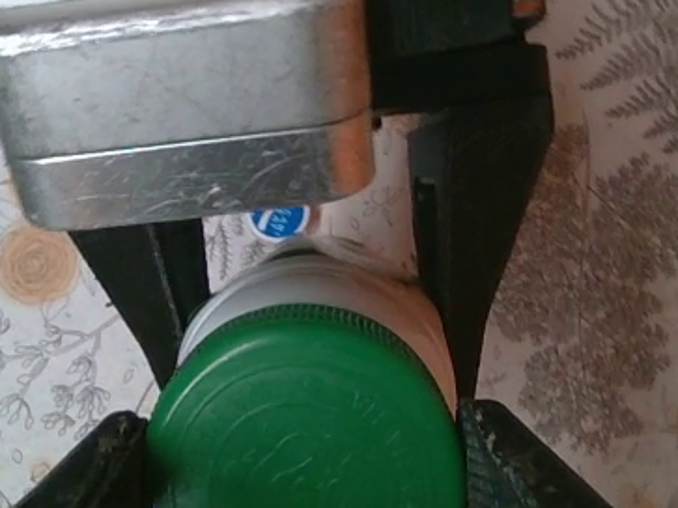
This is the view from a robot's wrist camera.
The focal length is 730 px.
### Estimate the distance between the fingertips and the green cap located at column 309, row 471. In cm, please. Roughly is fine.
1 centimeter

